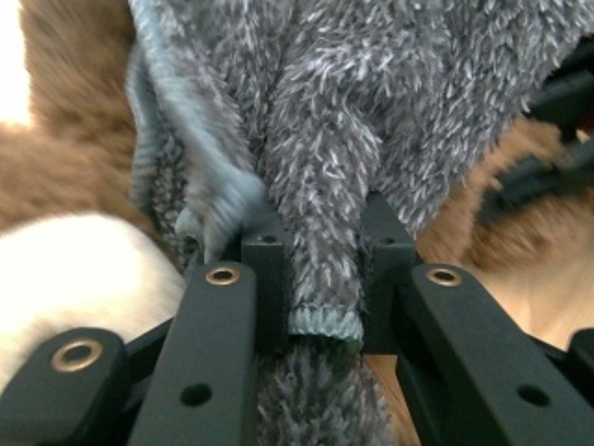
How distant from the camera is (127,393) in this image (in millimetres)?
63

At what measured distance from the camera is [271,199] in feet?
0.318

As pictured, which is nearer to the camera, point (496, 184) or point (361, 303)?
point (361, 303)

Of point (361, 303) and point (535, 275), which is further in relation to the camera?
point (535, 275)

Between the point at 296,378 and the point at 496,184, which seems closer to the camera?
the point at 296,378

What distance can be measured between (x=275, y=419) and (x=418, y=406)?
30 mm

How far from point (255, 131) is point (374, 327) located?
5.6cm

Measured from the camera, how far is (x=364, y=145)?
0.098 meters

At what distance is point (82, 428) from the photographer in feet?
0.161

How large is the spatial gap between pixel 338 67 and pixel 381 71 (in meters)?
0.010

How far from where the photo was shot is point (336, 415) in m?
0.082

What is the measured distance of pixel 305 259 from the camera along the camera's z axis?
8.6 cm

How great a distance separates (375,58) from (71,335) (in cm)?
8.6

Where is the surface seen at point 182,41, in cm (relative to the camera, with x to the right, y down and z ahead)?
(-2.7, -4.3, 9.4)

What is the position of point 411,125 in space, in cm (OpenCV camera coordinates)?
(2.9, -2.5, 10.4)

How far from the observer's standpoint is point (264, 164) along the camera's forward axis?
3.98 inches

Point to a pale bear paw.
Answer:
[32, 298]

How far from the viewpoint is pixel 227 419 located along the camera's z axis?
1.87 inches
